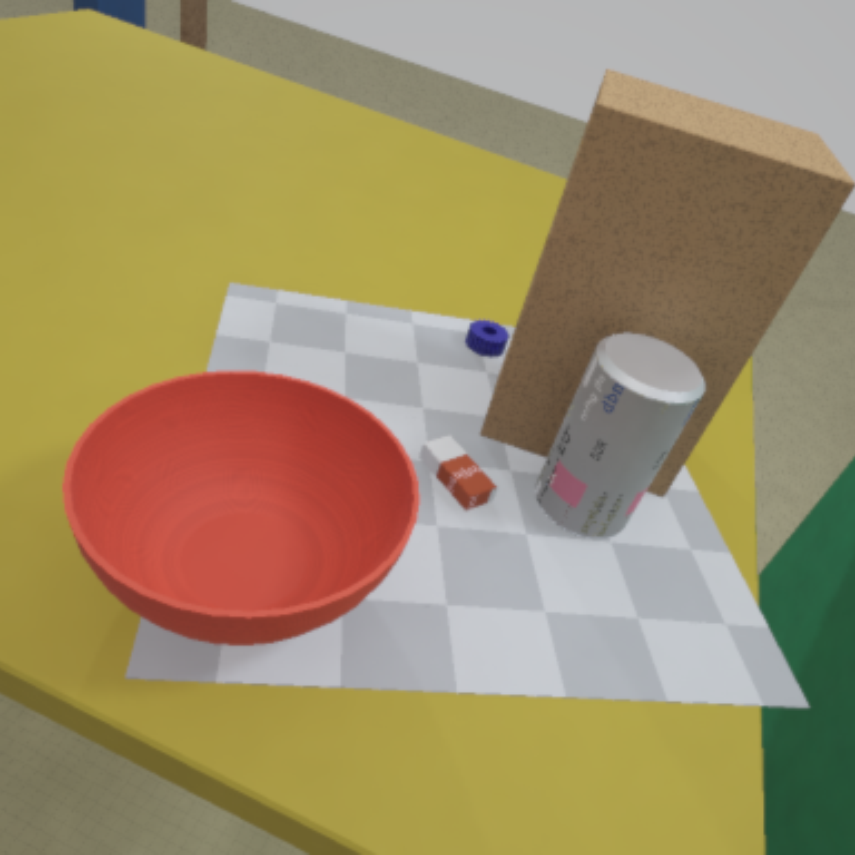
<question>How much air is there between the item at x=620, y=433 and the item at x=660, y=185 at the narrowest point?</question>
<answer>5 mm</answer>
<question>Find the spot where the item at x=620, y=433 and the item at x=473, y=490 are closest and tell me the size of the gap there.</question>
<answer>30 mm</answer>
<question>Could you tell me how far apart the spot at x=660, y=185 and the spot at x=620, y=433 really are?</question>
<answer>139 mm</answer>
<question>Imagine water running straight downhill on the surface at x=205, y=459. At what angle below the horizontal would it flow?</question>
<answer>50°</answer>
